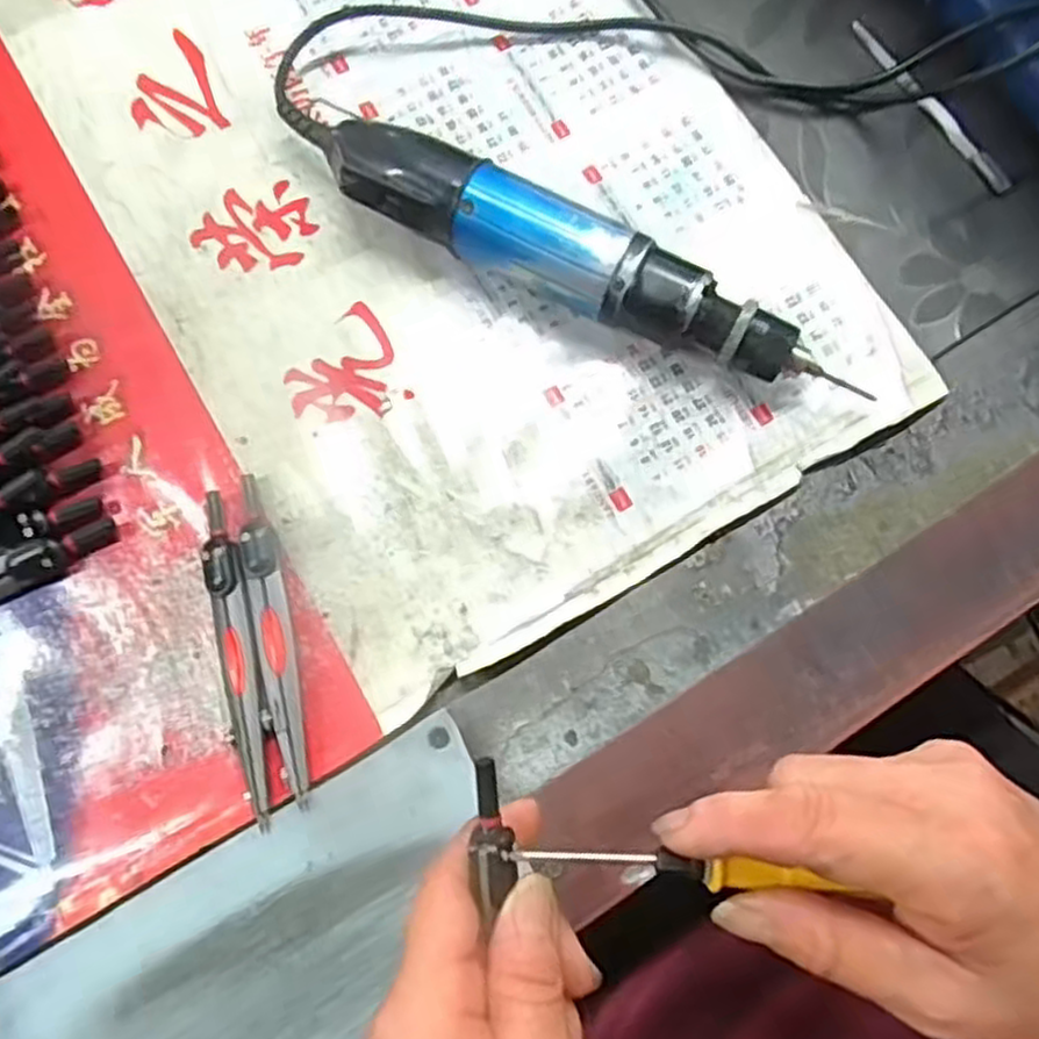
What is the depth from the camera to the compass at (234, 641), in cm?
32.9
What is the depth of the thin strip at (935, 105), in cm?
38.5
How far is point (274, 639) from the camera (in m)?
0.329
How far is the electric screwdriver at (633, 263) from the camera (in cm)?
35.1
